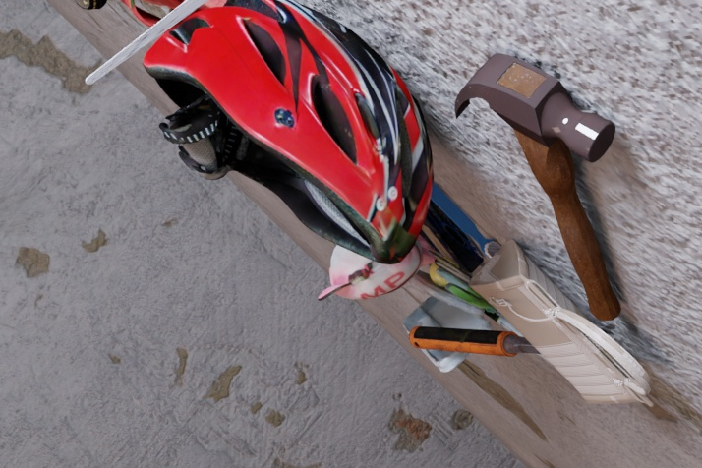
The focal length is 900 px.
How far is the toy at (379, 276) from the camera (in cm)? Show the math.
Edges: (329, 273), (432, 262)
True span across the line of sight ≈ 13.0 cm
Span in pixels = √((432 - 329)² + (273 - 262)²) = 104 px
Depth = focal length × true span / span in pixels = 900 × 13.0 / 104 = 112.5 cm
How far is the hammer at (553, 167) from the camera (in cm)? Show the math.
Edges: (465, 84), (620, 311)
True span across the line of sight ≈ 19.7 cm
Span in pixels = √((620 - 465)² + (311 - 84)²) = 275 px
Depth = focal length × true span / span in pixels = 900 × 19.7 / 275 = 64.5 cm
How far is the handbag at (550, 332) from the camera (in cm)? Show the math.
Edges: (492, 255), (647, 404)
True span across the line of sight ≈ 19.3 cm
Span in pixels = √((647 - 492)² + (404 - 255)²) = 215 px
Depth = focal length × true span / span in pixels = 900 × 19.3 / 215 = 80.8 cm
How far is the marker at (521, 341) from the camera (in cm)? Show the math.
Edges: (499, 317), (545, 360)
True span across the line of sight ≈ 8.4 cm
Span in pixels = √((545 - 499)² + (360 - 317)²) = 63 px
Depth = focal length × true span / span in pixels = 900 × 8.4 / 63 = 120.0 cm
